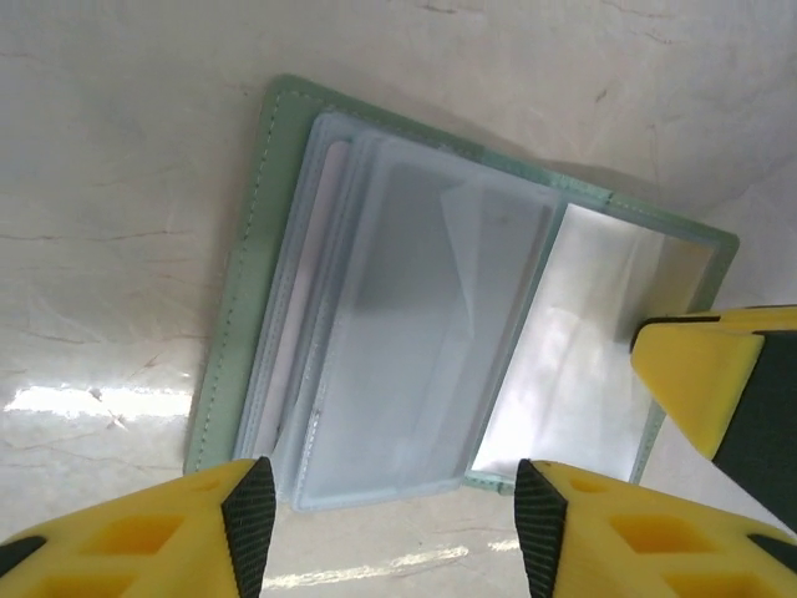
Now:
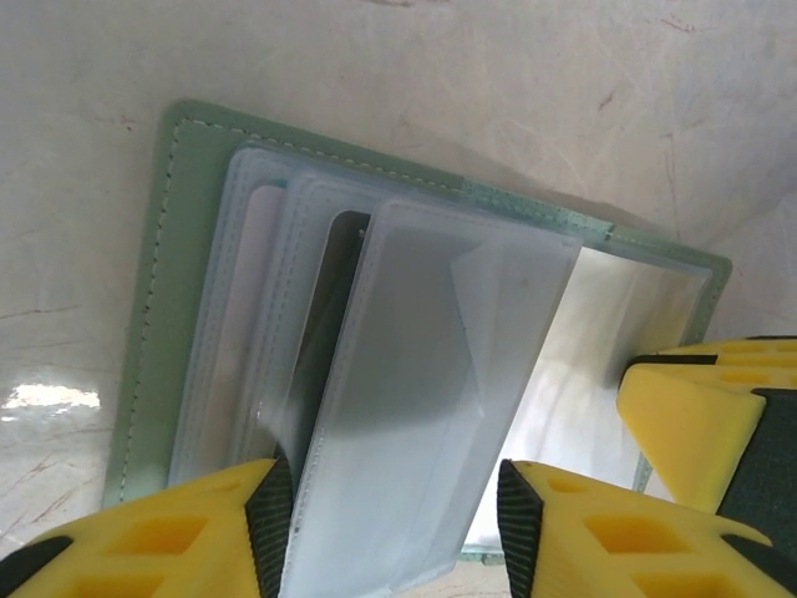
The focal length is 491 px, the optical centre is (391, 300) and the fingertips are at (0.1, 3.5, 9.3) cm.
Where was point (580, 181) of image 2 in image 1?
[581, 159]
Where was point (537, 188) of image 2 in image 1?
[547, 162]
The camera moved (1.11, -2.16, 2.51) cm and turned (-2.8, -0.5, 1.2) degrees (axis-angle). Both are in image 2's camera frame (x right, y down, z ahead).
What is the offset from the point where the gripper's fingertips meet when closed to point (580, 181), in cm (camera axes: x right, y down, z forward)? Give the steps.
In image 1: (581, 159)
Lens distortion: small
Without the rotation = (581, 159) rotated by (2.8, 0.5, -1.2) degrees = (586, 128)
Shift in y = 128 - 181 = -53 px
Pixels from centre = 128 - 300 = -172 px
Depth = (focal length * move down - pixels from centre * move ahead) / shift = (491 * (-2.16) - (-172) * 2.51) / (-53) = (-1060.56 - (-431.72)) / (-53) = -628.84 / (-53) = 11.9 cm
Right of the camera = (x - centre x) * depth / focal length = (580 - 391) * 11.9 / 491 = 4.6 cm
Down from the camera = (y - centre y) * depth / focal length = (181 - 300) * 11.9 / 491 = -2.9 cm
From the fingertips = (right, down, depth) - fingertips = (4.6, -2.9, 11.9) - (0.1, 3.5, 9.3) = (4.5, -6.4, 2.6) cm
Between the fingers? no
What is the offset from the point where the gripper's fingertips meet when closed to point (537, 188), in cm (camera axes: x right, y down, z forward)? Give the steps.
In image 1: (547, 162)
Lens distortion: small
Without the rotation = (547, 162) rotated by (2.8, 0.5, -1.2) degrees = (551, 132)
Shift in y = 132 - 188 = -56 px
Pixels from centre = 132 - 300 = -168 px
Depth = (focal length * move down - pixels from centre * move ahead) / shift = (491 * (-2.16) - (-168) * 2.51) / (-56) = (-1060.56 - (-421.68)) / (-56) = -638.88 / (-56) = 11.4 cm
Right of the camera = (x - centre x) * depth / focal length = (537 - 391) * 11.4 / 491 = 3.4 cm
Down from the camera = (y - centre y) * depth / focal length = (188 - 300) * 11.4 / 491 = -2.6 cm
From the fingertips = (right, down, depth) - fingertips = (3.4, -2.6, 11.4) - (0.1, 3.5, 9.3) = (3.3, -6.1, 2.1) cm
Between the fingers? no
